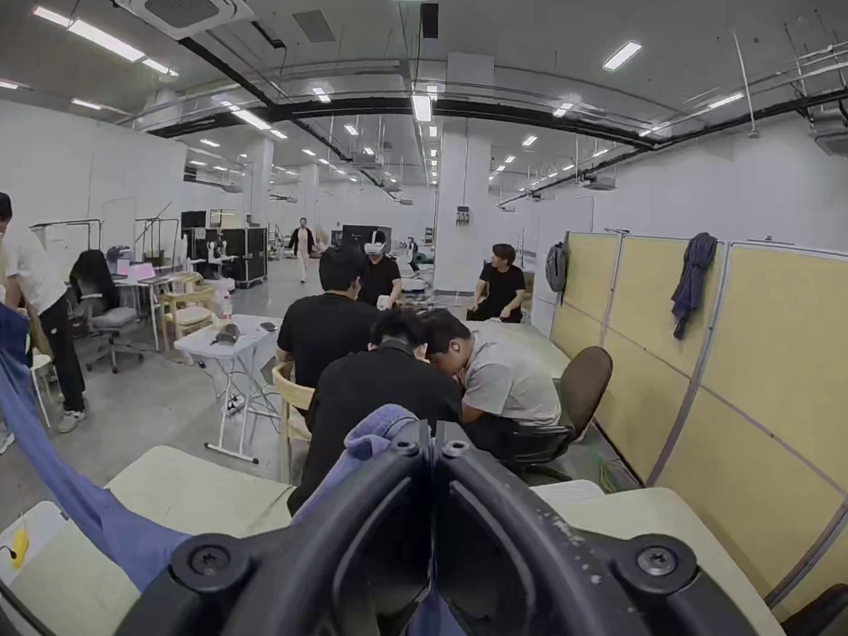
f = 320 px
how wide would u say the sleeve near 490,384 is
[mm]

169 mm

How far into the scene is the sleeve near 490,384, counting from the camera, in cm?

114.1 cm

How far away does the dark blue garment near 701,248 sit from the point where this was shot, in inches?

46.8 in

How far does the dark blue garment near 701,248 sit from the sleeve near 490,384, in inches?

46.7 in

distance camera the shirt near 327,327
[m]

1.144 m

